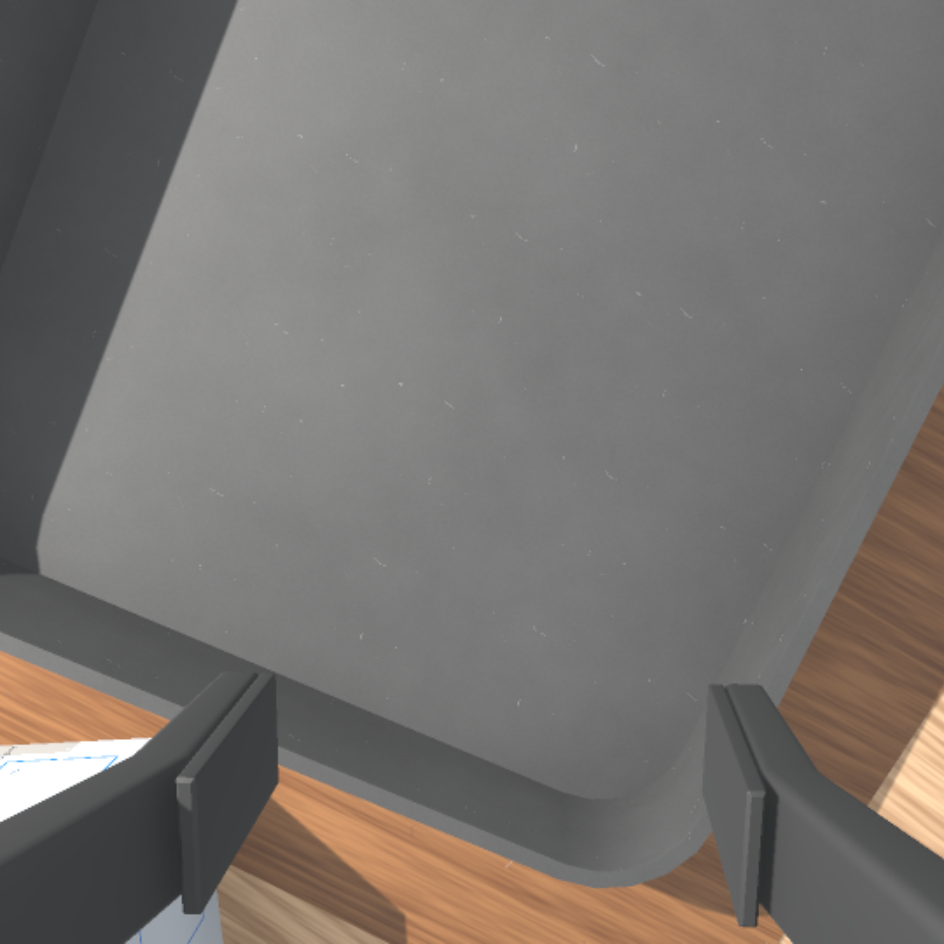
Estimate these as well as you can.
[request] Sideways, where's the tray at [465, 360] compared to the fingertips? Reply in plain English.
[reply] From here, 0.017 metres left.
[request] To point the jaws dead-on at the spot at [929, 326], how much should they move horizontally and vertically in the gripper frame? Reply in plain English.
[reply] Correction is 0.107 metres right and 0.061 metres up.
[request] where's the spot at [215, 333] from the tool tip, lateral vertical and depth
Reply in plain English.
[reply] 0.088 metres left, 0.058 metres up and 0.135 metres forward in the hand's frame.
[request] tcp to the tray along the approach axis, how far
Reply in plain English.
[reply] Still 0.135 metres.
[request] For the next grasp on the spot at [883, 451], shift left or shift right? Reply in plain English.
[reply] The spot at [883, 451]? right.
